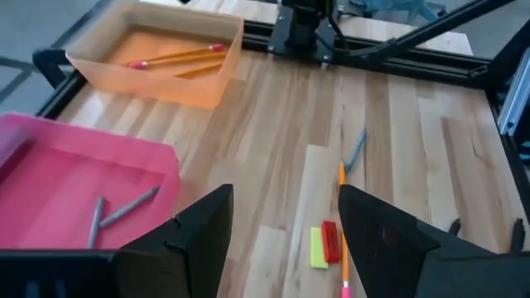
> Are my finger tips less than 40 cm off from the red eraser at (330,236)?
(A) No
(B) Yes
(B) Yes
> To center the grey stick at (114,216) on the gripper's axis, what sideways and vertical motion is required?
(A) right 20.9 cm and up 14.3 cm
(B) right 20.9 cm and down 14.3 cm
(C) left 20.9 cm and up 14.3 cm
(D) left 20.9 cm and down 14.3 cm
(D) left 20.9 cm and down 14.3 cm
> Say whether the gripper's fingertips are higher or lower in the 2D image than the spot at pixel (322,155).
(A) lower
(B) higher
(A) lower
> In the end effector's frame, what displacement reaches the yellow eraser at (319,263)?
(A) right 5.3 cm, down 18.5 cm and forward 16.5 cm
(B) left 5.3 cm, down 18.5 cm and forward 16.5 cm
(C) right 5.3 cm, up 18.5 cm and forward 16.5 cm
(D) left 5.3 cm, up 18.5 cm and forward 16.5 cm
(A) right 5.3 cm, down 18.5 cm and forward 16.5 cm
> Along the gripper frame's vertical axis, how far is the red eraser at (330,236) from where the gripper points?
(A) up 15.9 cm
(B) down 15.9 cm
(B) down 15.9 cm
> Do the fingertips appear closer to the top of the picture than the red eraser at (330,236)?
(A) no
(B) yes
(B) yes
